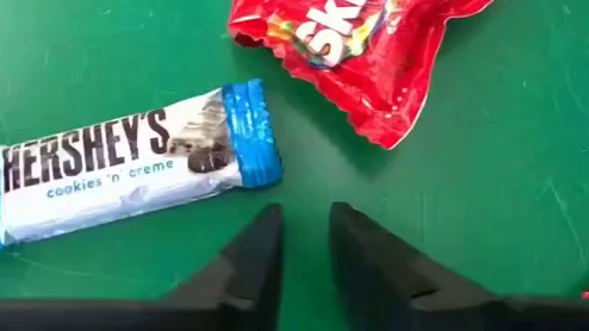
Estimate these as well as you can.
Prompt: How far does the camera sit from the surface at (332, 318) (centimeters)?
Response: Depth: 10.6 centimeters.

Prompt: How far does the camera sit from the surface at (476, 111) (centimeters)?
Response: Depth: 11.3 centimeters.

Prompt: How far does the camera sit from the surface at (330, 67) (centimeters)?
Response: Depth: 10.3 centimeters.

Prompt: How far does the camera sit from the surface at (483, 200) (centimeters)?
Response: Depth: 10.9 centimeters.

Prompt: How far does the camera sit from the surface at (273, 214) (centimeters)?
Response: Depth: 9.7 centimeters.

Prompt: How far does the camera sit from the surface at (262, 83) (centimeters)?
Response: Depth: 11.6 centimeters.

